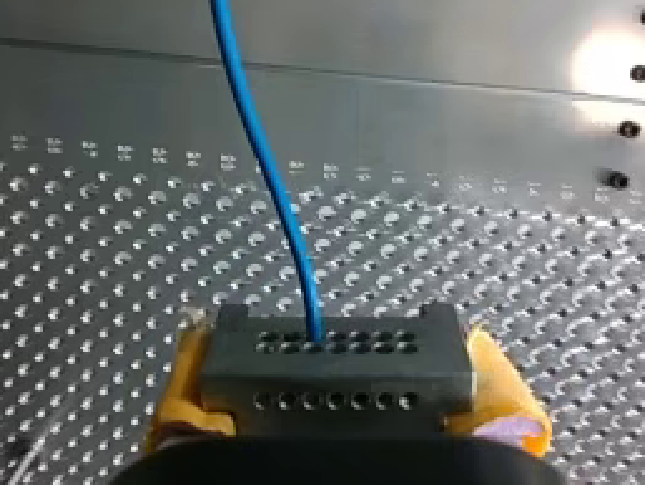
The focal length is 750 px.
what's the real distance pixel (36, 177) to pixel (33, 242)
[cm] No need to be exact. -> 4 centimetres.
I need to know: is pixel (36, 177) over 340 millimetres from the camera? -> Yes.
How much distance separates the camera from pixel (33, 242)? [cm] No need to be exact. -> 45 centimetres.
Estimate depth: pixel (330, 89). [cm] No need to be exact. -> 43 centimetres.
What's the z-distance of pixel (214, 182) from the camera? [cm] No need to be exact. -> 44 centimetres.
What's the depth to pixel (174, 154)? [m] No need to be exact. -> 0.44 metres.
